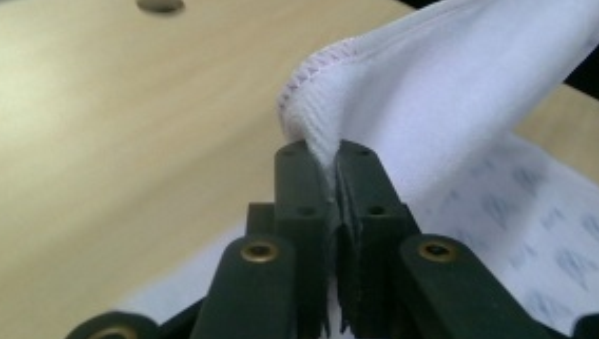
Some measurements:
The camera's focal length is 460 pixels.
- I need to know if the point at (142, 154) is closer than 220 millimeters to the camera. Yes or no?
- No
- So how far away from us is the point at (536, 249) in this picture? Tell me briefly.
- The point at (536, 249) sits about 329 millimeters away.
- What's the depth to the point at (304, 91)? Tell me briefly.
- Somewhere near 118 millimeters.
- Tell me how far into the scene the point at (252, 196) sits, measured from the camera. Tell me briefly.
- Roughly 314 millimeters from the viewpoint.
- Can you tell how far the point at (330, 15) is from the camera? Tell me briefly.
- Depth: 514 millimeters.
- Which has more distance from the camera: the point at (72, 291) or the point at (349, 213)? Tell me briefly.
- Farther: the point at (72, 291)
- Please give distance of the point at (252, 196) from the point at (304, 91). Tell me briefly.
- 203 millimeters
- I need the actual distance from the point at (142, 154) to the point at (330, 15), not the on-screen one. Tell me briefly.
- About 293 millimeters.
